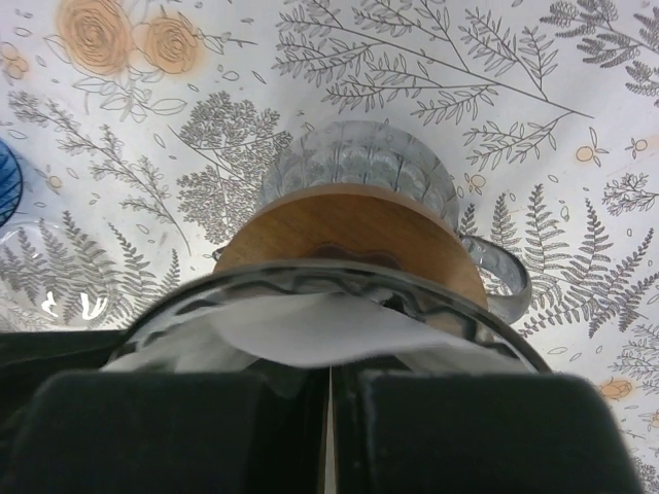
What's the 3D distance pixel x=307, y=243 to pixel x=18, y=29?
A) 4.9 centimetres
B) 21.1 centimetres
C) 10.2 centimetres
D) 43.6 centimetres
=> B) 21.1 centimetres
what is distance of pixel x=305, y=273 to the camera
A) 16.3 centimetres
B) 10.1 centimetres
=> B) 10.1 centimetres
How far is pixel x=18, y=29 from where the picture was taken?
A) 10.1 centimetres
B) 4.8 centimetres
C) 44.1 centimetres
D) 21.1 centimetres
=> D) 21.1 centimetres
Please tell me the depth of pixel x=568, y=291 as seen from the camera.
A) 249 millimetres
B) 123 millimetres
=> A) 249 millimetres
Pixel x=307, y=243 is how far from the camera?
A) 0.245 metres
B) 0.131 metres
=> B) 0.131 metres
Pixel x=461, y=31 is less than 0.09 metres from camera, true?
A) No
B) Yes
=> A) No
